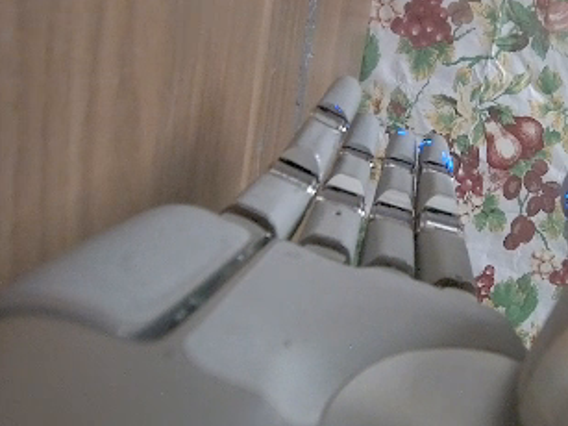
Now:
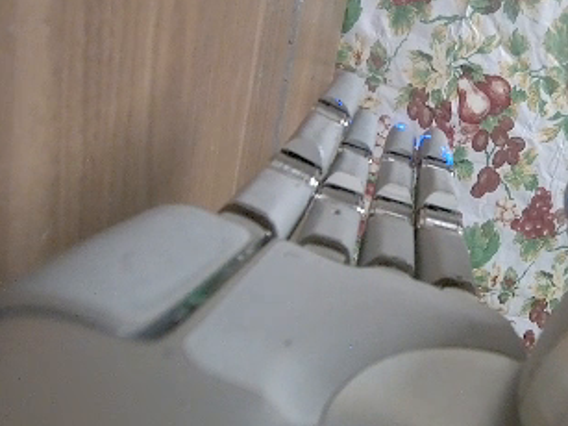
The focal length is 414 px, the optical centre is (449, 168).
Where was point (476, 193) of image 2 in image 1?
[509, 245]
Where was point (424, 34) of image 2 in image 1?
[447, 77]
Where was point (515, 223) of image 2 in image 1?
[554, 276]
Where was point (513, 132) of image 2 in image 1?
[548, 176]
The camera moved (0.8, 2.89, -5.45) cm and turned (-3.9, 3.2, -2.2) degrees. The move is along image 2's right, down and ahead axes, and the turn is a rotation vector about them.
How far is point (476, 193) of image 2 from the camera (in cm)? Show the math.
Same point in image 1: (509, 245)
Lens distortion: small, but non-square pixels can throw off triangulation
Depth ≈ 69.4 cm
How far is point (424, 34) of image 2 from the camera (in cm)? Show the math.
Same point in image 1: (447, 77)
Lens distortion: small, but non-square pixels can throw off triangulation
Depth ≈ 61.6 cm
